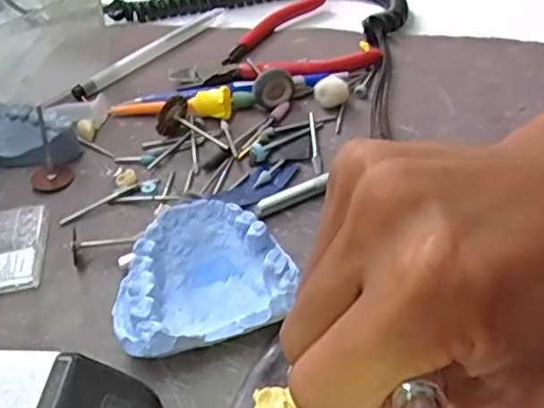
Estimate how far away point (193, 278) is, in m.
0.23
